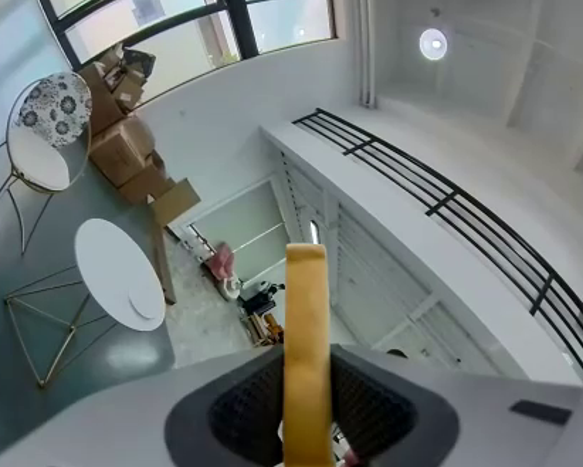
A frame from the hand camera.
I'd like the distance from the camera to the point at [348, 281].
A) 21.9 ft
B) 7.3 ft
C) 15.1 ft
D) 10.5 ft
C
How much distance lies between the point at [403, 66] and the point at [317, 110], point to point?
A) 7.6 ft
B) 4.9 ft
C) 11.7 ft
A
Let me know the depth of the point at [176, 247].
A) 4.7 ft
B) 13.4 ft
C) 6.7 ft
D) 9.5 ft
B
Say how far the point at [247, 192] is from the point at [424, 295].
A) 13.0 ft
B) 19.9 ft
A
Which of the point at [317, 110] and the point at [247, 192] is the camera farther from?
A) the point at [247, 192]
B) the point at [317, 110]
A
